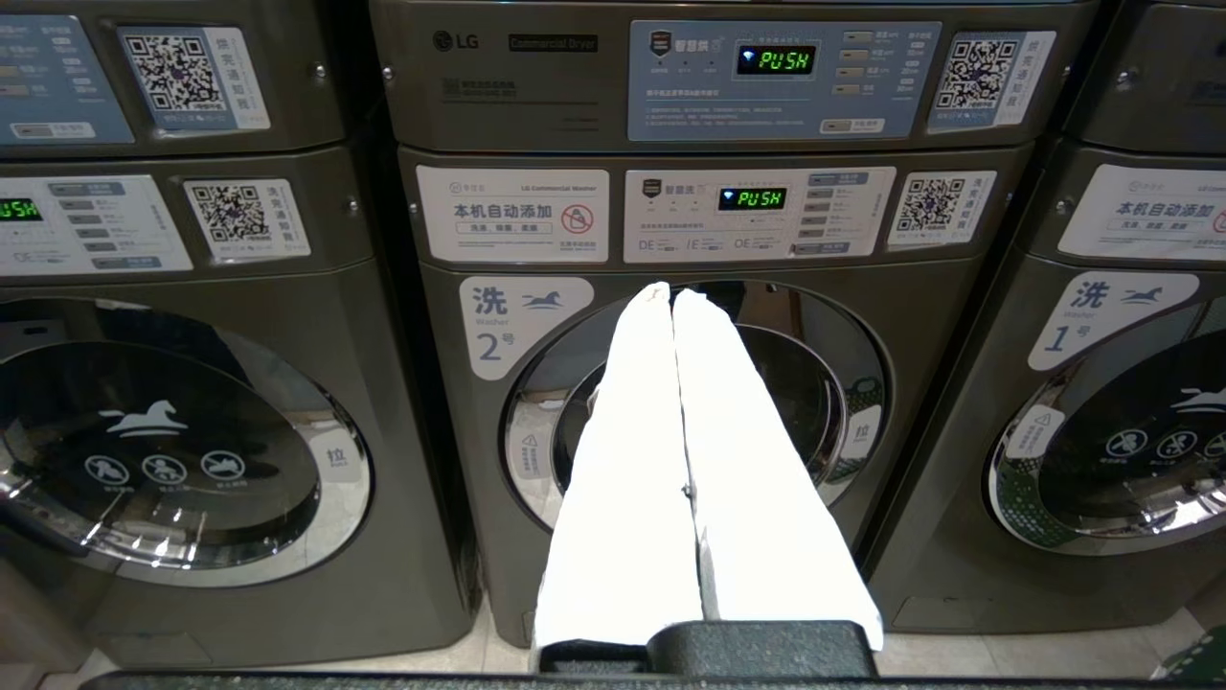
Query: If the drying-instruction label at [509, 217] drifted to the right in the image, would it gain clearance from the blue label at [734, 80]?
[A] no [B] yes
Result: A
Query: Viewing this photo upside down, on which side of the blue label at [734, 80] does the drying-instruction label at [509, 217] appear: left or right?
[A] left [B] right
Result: B
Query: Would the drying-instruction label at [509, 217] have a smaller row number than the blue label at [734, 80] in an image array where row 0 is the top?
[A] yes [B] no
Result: B
